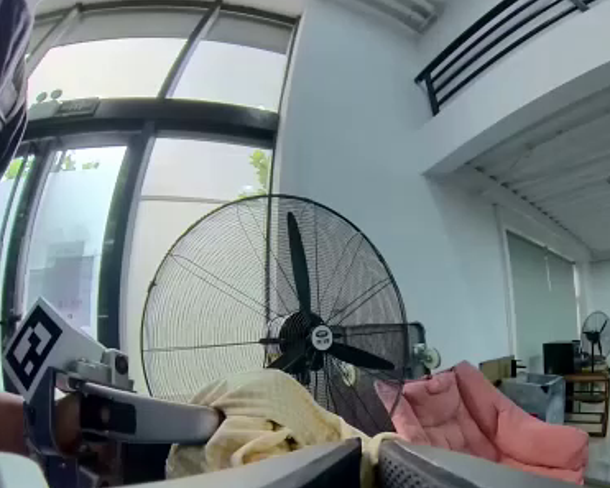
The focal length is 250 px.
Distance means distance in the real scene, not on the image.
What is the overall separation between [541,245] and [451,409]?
3846mm

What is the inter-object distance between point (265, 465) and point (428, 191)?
2318 millimetres

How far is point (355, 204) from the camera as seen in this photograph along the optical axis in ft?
5.739

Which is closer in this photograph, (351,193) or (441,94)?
(351,193)

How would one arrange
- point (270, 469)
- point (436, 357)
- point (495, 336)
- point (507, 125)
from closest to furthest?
1. point (270, 469)
2. point (436, 357)
3. point (507, 125)
4. point (495, 336)

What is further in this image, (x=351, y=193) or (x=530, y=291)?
(x=530, y=291)

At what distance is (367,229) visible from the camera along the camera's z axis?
67.63 inches

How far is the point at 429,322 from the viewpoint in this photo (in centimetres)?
163.6

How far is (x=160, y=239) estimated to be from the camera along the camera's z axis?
1.748m

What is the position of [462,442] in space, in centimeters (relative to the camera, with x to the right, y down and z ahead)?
(66.8, 85.3, 70.1)

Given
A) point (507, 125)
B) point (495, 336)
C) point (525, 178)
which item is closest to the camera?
point (507, 125)

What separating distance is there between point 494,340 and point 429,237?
1.259m

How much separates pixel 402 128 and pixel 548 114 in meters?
1.223

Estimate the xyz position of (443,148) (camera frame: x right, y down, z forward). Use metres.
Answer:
(1.080, -0.850, 1.879)

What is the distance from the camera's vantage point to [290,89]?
1.903 m

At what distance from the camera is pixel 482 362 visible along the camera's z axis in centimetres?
168.2

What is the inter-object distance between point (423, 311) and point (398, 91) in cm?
220.1

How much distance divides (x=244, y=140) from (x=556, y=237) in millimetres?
4588

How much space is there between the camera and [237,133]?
2.051 m

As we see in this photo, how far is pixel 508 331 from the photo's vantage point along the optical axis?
192.6 centimetres

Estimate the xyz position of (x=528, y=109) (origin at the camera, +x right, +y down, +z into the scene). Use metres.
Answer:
(1.340, -1.002, 1.196)

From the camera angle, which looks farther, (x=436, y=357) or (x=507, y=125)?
(x=507, y=125)

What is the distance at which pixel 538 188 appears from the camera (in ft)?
7.380
